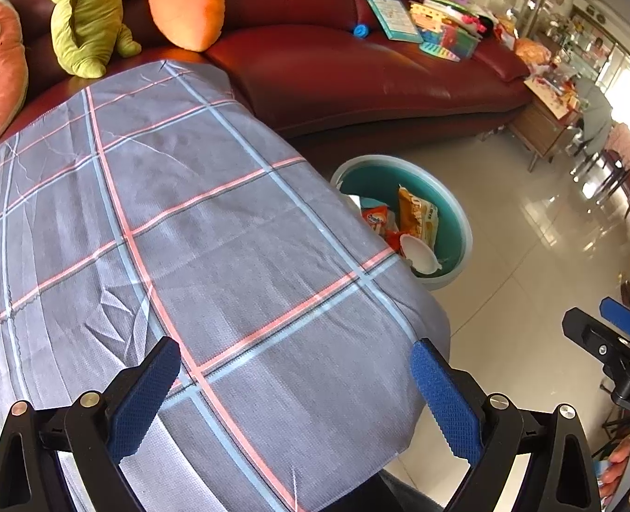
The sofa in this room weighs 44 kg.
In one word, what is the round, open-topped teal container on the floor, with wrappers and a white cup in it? Bin
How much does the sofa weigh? The sofa weighs 44 kg.
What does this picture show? Two gripper jaws with blue pads reach over a table covered in a checked cloth, with a red sofa and a bin of litter beyond it in a tiled room.
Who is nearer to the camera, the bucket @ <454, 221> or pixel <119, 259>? Pixel <119, 259>
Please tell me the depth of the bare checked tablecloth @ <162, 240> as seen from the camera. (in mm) Around 239 mm
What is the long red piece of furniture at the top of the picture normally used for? It is used for sitting on.
